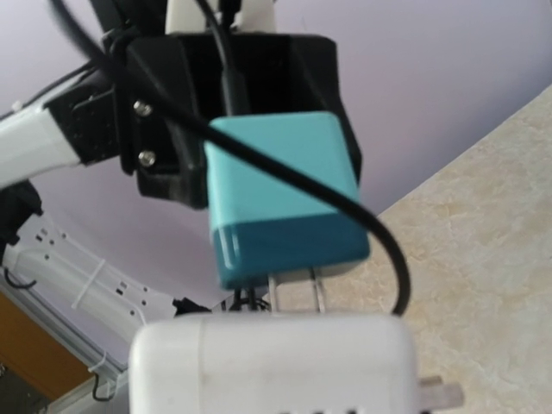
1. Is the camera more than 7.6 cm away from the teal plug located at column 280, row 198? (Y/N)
Y
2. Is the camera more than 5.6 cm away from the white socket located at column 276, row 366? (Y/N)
Y
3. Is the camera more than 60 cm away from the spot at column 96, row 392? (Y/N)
Y
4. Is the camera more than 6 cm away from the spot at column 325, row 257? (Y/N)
Y
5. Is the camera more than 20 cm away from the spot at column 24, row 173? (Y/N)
Y
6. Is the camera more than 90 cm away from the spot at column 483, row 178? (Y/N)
N
